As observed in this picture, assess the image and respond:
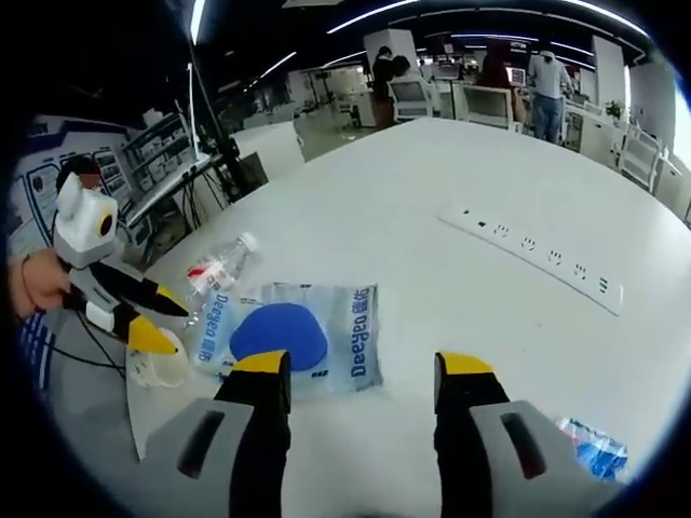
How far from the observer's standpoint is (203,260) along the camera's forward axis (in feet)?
0.841

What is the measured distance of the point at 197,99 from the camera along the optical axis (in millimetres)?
402

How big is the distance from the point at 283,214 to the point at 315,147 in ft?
11.196

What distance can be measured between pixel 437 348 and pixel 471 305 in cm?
5.5

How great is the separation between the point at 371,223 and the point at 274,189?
1.019 ft

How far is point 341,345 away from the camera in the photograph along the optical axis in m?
0.187

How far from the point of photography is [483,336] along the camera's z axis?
17.2cm

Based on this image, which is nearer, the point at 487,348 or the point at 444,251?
the point at 487,348

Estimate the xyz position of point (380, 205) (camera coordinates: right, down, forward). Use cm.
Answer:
(3.8, -7.5, 35.7)

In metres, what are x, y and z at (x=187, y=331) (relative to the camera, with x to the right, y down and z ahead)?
(-0.236, 0.111, 0.239)

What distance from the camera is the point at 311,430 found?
14.2 cm

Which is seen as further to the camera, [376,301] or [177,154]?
[177,154]

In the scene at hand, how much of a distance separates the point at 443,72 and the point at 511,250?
3451mm

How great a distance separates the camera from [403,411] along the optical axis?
0.143 m

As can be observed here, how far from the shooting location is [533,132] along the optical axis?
1.578 meters

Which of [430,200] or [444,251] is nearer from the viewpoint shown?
[444,251]

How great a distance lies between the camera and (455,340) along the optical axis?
0.177 metres

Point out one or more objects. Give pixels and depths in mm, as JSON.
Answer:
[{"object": "power strip", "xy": [534, 251], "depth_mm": 219}, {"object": "pouch", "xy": [289, 332], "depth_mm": 207}]
